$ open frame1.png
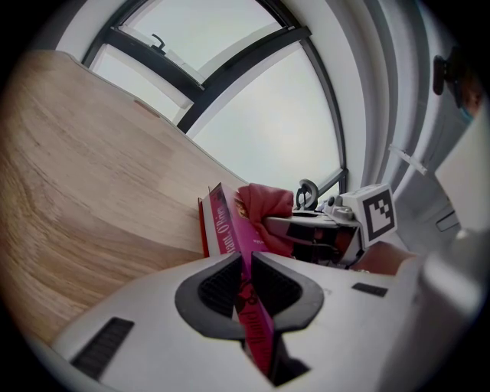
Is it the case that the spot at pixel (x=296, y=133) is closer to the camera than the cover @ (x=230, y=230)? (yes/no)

no

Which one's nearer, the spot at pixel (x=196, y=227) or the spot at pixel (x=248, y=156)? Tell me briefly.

Going with the spot at pixel (x=196, y=227).

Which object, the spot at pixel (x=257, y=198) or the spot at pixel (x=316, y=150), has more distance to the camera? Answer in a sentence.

The spot at pixel (x=316, y=150) is further.

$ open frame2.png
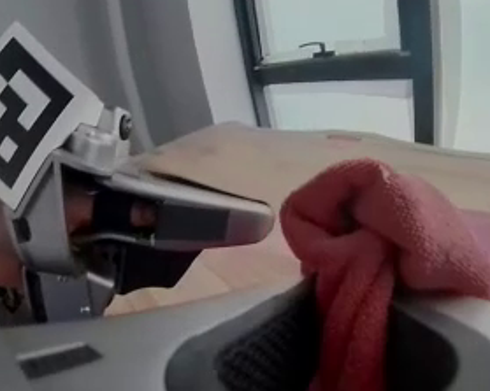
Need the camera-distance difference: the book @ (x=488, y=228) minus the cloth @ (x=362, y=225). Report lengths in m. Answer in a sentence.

Depth difference is 0.094 m.

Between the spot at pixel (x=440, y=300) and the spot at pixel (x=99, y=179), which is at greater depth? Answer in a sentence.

The spot at pixel (x=99, y=179) lies farther out.

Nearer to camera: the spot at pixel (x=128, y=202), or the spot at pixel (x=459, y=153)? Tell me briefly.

Should be the spot at pixel (x=128, y=202).

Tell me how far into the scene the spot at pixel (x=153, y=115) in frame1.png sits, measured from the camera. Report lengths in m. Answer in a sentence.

It's about 0.280 m away.

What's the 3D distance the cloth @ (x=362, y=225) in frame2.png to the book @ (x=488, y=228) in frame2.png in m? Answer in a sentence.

I get 0.202 m.

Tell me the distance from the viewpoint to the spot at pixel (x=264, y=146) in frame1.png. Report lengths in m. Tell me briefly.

0.925 m or so.

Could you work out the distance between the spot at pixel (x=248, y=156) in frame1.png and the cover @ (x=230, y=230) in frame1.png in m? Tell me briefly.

0.902 m or so.

